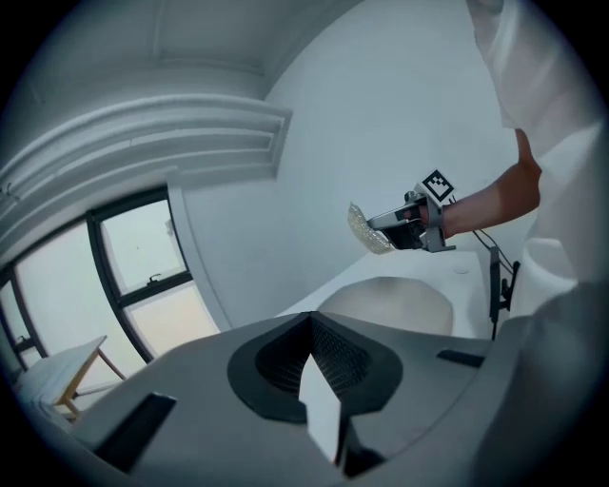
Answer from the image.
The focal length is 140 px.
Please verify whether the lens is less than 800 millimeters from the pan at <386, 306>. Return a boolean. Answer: True
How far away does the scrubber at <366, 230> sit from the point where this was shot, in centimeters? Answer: 26.9 centimeters.
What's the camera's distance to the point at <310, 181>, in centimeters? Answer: 117.7 centimeters.
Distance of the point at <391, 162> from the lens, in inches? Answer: 26.9 inches.
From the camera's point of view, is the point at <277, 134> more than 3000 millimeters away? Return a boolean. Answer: False
